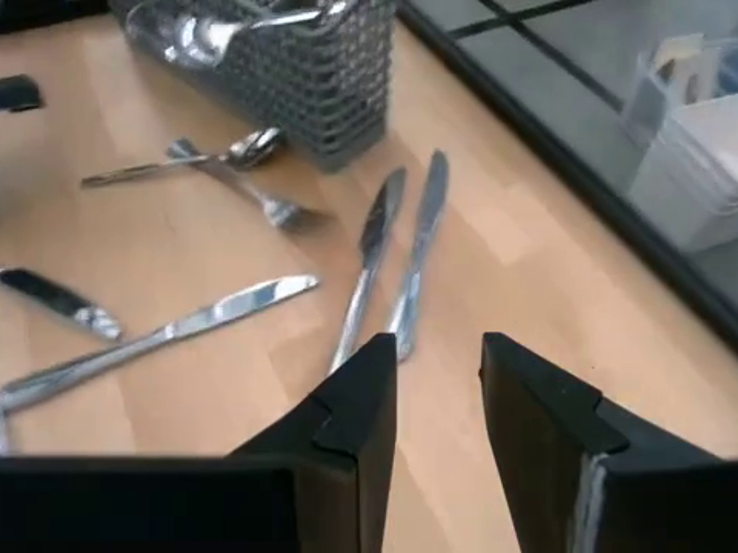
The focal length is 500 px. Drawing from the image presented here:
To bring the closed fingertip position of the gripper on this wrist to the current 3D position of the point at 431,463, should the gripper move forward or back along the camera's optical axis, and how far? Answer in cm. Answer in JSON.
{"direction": "forward", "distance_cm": 19.5}

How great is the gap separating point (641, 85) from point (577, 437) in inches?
73.84

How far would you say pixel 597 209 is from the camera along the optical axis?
411 mm

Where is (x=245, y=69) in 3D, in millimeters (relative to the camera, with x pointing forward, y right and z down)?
(419, -103, -173)

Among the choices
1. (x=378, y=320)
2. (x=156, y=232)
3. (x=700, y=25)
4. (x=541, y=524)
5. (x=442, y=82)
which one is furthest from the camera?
(x=700, y=25)

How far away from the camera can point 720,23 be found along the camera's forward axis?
2.119m

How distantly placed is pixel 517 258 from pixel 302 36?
22.7cm

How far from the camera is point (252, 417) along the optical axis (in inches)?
12.59

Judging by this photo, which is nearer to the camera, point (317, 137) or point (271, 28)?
point (271, 28)

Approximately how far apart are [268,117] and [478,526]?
36.1 cm

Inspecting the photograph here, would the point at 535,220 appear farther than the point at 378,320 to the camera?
Yes

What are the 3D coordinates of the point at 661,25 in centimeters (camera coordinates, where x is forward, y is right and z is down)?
(210.8, 128.6, -110.3)

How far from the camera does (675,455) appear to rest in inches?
2.21

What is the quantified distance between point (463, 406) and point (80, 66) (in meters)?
0.510

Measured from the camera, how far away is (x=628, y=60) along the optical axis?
6.433 ft

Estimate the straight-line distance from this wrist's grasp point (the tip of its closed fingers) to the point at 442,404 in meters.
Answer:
0.227

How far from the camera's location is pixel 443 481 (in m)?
0.297

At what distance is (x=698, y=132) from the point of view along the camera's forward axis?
129.0cm

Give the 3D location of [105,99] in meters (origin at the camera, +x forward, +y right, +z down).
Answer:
(0.497, -0.257, -0.174)

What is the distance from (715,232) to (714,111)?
338 mm

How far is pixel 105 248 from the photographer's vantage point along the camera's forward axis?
394 millimetres

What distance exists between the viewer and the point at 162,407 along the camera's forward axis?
12.73 inches

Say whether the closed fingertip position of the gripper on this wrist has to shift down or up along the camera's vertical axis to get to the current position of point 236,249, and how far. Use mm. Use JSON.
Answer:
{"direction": "up", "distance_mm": 39}

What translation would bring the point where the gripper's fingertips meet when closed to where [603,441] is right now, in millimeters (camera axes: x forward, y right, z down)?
(-49, 13, 2)

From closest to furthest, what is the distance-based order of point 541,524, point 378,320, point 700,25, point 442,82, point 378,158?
point 541,524, point 378,320, point 378,158, point 442,82, point 700,25

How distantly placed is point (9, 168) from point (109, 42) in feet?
0.639

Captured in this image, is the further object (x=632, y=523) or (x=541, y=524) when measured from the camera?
(x=541, y=524)
